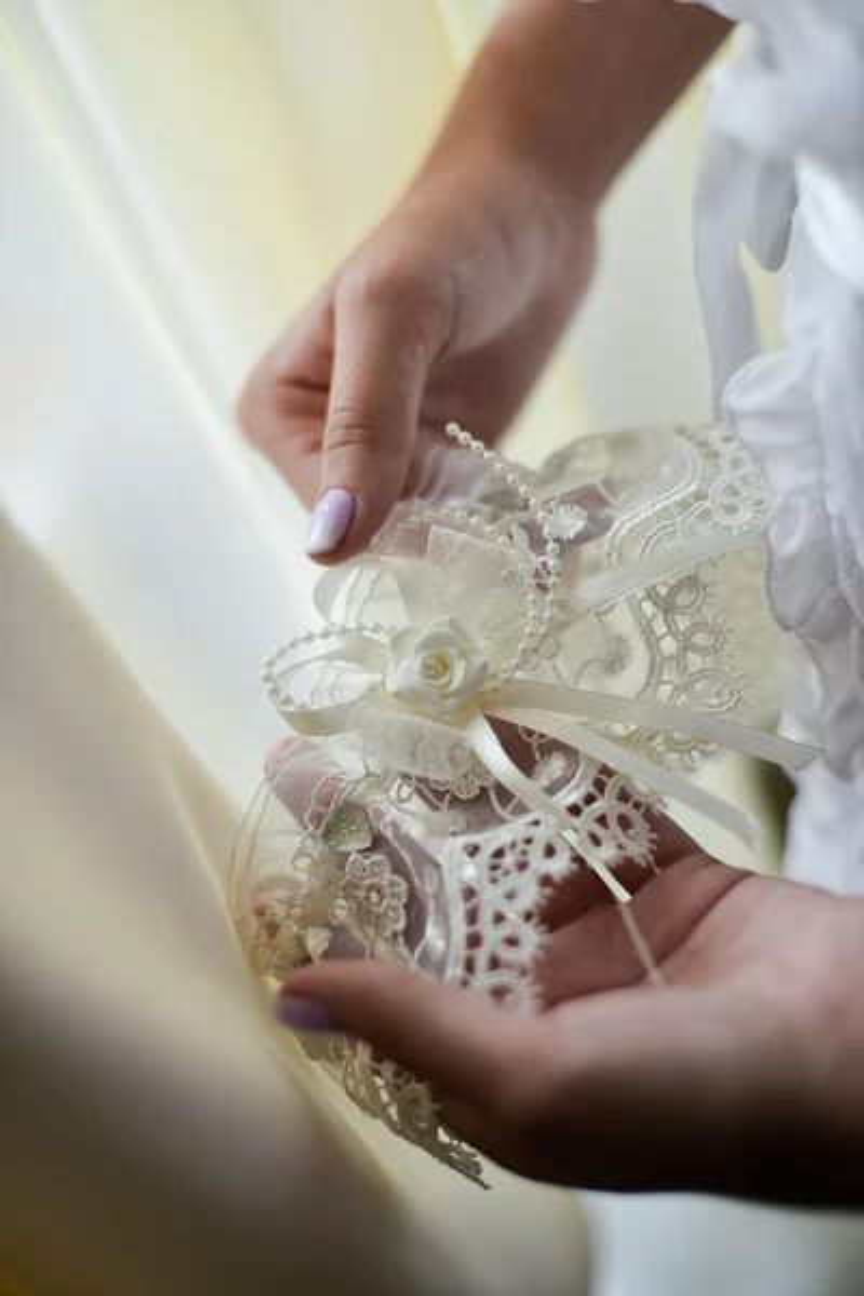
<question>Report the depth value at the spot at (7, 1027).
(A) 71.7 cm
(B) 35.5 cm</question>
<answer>B</answer>
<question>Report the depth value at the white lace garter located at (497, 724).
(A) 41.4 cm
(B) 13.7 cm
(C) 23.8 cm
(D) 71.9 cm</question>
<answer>A</answer>
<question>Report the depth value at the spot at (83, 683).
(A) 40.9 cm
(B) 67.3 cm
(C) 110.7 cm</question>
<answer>A</answer>
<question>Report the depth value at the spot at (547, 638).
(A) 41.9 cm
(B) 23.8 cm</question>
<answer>A</answer>
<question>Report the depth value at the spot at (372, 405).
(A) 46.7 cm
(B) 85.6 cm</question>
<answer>A</answer>
